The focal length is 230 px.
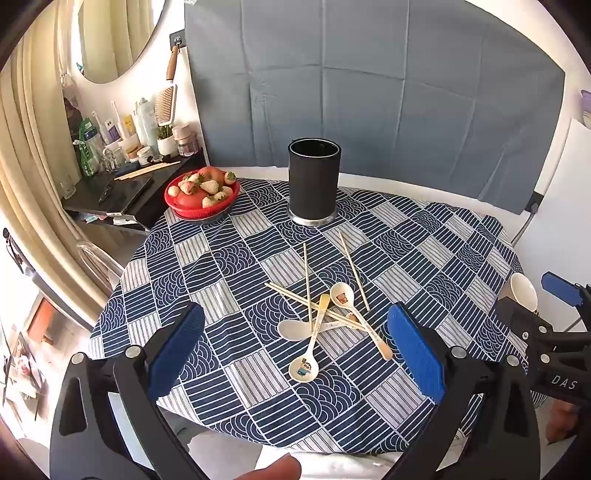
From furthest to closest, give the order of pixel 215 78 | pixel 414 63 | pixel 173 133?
pixel 173 133
pixel 215 78
pixel 414 63

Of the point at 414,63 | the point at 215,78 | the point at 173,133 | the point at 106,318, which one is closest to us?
the point at 106,318

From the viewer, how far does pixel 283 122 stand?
22.05 inches

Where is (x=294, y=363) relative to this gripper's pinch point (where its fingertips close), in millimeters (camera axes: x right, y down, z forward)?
(1, 140, 159)

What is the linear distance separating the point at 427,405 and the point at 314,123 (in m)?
0.657

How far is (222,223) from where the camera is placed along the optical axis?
1.663ft

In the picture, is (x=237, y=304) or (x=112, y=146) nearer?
(x=237, y=304)

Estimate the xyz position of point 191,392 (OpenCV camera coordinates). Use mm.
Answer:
(-152, 223, 253)

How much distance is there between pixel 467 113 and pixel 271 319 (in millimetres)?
674

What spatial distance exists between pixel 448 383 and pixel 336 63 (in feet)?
1.951

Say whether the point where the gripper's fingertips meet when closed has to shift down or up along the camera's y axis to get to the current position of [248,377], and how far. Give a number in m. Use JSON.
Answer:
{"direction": "down", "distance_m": 0.161}

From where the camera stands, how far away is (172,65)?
1.387ft

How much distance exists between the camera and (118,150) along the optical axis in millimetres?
595

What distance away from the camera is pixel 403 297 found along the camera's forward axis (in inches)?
14.33

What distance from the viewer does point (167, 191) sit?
460 mm

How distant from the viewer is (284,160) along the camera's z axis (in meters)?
0.650

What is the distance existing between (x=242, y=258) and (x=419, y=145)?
1.747ft

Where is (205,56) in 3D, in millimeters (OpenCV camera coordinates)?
(-247, -508, 438)

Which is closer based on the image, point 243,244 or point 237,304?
point 237,304

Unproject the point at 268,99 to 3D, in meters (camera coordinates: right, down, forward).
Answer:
(-0.068, -0.373, 0.518)

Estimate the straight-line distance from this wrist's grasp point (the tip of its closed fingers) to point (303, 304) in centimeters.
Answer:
24.0

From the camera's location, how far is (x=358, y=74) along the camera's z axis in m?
0.422

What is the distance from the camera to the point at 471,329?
11.87 inches

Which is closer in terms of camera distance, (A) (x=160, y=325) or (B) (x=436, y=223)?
(A) (x=160, y=325)

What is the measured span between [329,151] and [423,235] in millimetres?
289

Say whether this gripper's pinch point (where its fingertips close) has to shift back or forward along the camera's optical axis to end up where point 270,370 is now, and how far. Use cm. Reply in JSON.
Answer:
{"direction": "forward", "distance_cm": 15.8}

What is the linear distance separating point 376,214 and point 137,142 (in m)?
0.824
